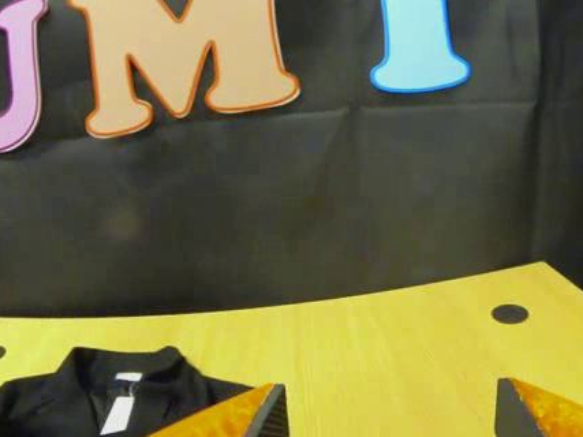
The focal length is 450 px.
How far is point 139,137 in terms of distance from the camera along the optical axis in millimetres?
720

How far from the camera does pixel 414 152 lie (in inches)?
28.47

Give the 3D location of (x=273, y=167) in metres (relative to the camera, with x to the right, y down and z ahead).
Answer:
(-0.030, -0.097, 0.745)

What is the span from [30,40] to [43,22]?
0.041m

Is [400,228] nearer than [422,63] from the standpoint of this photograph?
No

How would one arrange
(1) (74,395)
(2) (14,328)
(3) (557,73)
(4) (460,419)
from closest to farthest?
1. (4) (460,419)
2. (1) (74,395)
3. (3) (557,73)
4. (2) (14,328)

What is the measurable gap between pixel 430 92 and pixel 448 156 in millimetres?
127

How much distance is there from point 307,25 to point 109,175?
0.434 metres

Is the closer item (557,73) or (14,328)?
(557,73)

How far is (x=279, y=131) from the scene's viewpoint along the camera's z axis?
72.7 cm

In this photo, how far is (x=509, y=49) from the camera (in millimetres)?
644

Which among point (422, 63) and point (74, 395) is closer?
point (74, 395)

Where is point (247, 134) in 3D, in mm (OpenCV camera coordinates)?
(-74, -156, 727)

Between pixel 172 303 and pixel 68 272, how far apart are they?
0.719 ft

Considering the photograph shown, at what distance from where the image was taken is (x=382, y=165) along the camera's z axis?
73.6cm

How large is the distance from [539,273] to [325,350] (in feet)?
1.336

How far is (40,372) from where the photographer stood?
59.7cm

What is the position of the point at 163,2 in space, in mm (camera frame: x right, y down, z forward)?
(-225, -392, 635)

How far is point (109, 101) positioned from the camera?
0.696 m

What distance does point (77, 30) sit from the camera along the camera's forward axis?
647mm

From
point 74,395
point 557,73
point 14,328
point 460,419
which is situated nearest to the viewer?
point 460,419

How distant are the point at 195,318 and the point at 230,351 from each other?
13.4 centimetres

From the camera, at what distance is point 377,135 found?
2.367 feet
